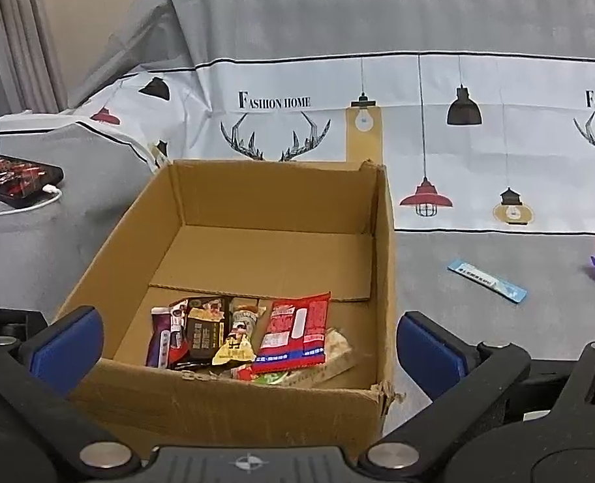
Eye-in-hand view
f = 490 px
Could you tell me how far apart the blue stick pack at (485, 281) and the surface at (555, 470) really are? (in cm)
Straight line: 55.8 cm.
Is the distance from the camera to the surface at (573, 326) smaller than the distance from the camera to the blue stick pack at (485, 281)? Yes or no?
Yes
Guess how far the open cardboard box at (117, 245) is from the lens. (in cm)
The depth is 48.9 cm.
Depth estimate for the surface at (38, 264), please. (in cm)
Its depth is about 45.8 cm.
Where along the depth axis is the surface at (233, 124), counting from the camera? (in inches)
It's 31.8 in away.
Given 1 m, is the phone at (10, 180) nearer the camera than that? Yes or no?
Yes
